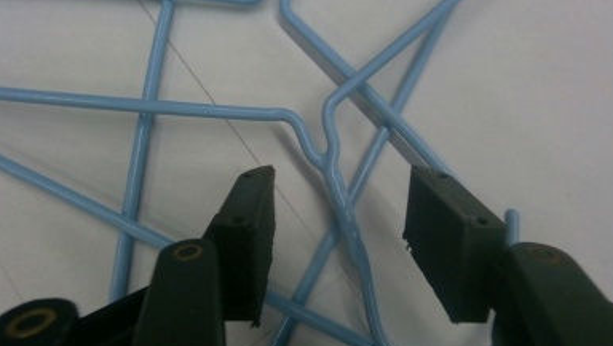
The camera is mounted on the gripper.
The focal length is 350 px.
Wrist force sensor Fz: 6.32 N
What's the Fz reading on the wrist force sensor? 6.32 N
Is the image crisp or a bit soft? a bit soft and grainy
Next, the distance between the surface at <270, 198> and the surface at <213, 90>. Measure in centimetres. Best guess: 6.1cm.
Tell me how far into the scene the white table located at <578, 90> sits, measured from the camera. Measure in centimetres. 13.7cm or so.
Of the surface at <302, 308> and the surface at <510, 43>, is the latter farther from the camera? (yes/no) Yes
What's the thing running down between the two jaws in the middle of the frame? It's a twisted section of coated wire, looks like the neck of a wire hanger.
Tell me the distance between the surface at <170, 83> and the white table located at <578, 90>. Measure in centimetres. I get 16.2cm.
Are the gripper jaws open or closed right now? open
